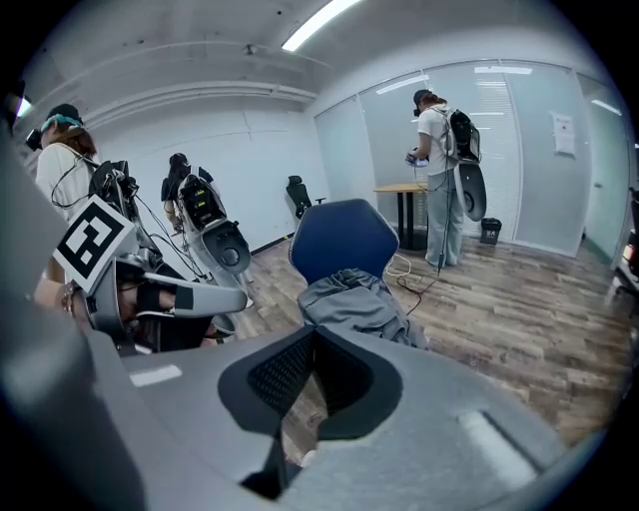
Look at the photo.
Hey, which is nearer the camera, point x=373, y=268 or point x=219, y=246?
point x=373, y=268
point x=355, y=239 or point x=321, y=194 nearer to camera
point x=355, y=239
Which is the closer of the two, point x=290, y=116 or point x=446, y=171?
point x=446, y=171
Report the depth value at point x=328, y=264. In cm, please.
66.5 centimeters
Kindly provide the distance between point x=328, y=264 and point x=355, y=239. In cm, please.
16.4 centimeters
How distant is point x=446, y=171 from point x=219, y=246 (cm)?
182.3 centimeters
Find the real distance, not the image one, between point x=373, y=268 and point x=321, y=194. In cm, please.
286.7 centimeters
